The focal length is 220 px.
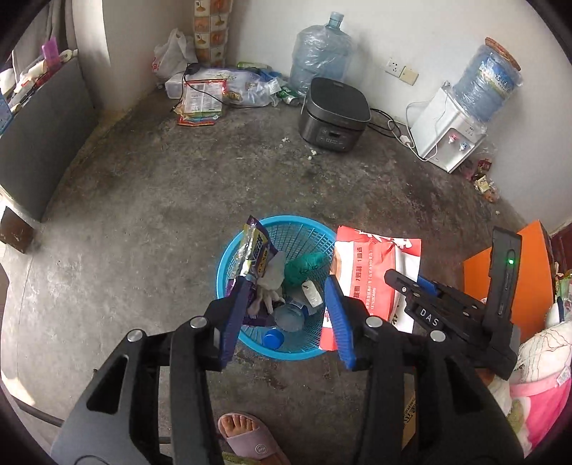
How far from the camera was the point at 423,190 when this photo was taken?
34.38 inches

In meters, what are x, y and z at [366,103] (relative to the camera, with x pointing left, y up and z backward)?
(-0.313, 0.485, -0.728)

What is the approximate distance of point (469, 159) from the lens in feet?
3.35

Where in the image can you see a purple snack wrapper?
[255, 251]

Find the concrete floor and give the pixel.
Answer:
[149,214]

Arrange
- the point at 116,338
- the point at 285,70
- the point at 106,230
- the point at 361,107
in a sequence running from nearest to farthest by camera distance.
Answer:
the point at 116,338 → the point at 106,230 → the point at 361,107 → the point at 285,70

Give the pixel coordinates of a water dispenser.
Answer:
(452, 143)

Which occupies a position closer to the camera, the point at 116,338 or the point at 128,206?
the point at 116,338

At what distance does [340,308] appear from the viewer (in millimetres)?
89

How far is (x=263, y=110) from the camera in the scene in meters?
0.88

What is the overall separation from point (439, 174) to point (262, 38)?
1228 mm

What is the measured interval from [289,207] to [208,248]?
27.4 cm

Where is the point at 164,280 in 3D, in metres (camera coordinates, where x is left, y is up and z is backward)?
(0.332, -0.148, -0.517)

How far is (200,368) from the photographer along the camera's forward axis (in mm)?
56

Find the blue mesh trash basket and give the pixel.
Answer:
(303,231)

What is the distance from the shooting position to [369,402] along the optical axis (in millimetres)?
41

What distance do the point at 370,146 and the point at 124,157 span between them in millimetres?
1058

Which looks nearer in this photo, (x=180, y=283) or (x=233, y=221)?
(x=180, y=283)

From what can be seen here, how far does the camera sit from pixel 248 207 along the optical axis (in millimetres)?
659

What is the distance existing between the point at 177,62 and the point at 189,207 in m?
0.80

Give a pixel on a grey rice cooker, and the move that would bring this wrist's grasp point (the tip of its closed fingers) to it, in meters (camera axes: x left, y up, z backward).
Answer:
[334, 116], offset (-0.156, 0.401, -0.527)

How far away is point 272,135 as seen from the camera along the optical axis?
81.6cm
